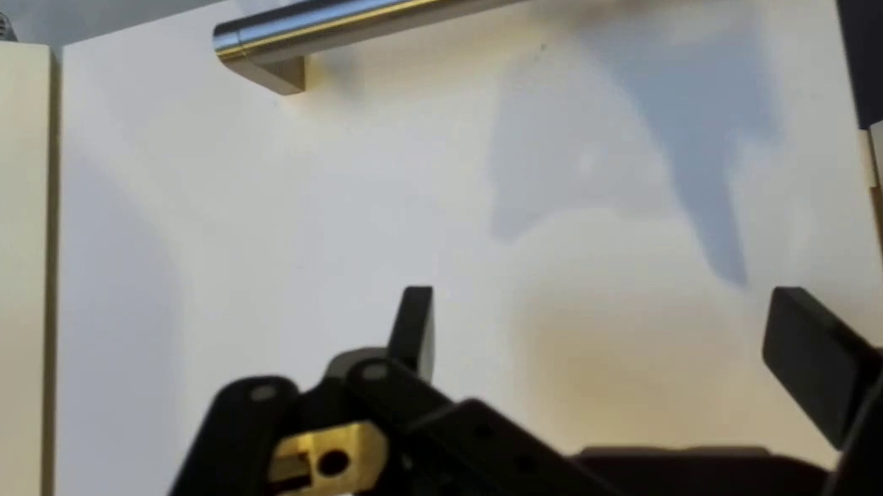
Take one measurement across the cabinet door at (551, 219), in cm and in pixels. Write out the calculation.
Physical size: about 29.6 cm
Edges: (60, 266), (867, 190)
Size in pixels = sqrt((867 - 60)^2 + (266 - 190)^2) = 811 px
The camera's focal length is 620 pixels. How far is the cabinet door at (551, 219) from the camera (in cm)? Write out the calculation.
Depth = focal length * physical size / size in pixels = 620 * 29.6 / 811 = 22.6 cm
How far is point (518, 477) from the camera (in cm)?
8.0
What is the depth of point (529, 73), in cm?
21.2
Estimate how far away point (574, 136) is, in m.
0.206
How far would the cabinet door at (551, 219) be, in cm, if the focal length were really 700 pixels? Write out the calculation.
Depth = focal length * physical size / size in pixels = 700 * 29.6 / 811 = 25.5 cm
